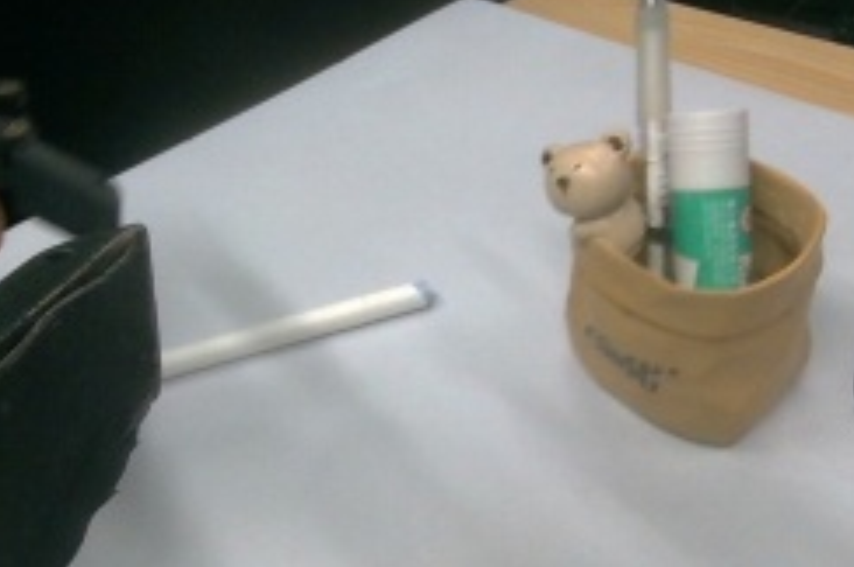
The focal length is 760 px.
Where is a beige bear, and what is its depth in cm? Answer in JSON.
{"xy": [586, 169], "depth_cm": 23.5}
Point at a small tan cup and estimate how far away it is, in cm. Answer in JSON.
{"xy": [694, 351], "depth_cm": 23.4}
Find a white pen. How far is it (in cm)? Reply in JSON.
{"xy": [344, 313], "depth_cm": 33.7}
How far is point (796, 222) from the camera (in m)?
0.244
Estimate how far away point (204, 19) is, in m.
0.913
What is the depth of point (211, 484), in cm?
29.2
